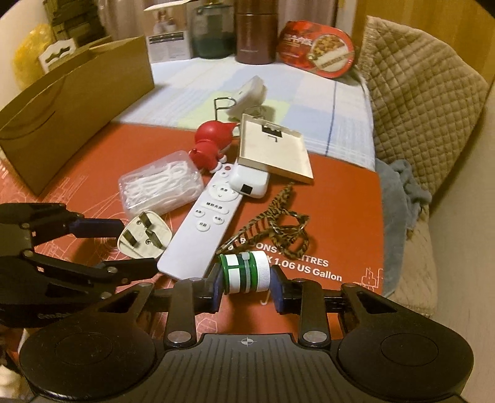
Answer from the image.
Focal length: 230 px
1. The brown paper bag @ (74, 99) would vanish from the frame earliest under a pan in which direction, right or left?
right
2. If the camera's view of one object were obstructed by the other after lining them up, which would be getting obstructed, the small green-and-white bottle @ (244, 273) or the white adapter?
the white adapter
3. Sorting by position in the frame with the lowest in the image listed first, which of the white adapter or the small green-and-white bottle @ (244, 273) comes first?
the small green-and-white bottle
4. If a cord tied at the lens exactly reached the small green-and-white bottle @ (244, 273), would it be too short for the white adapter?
yes
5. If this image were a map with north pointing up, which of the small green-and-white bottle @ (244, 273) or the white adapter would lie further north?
the white adapter
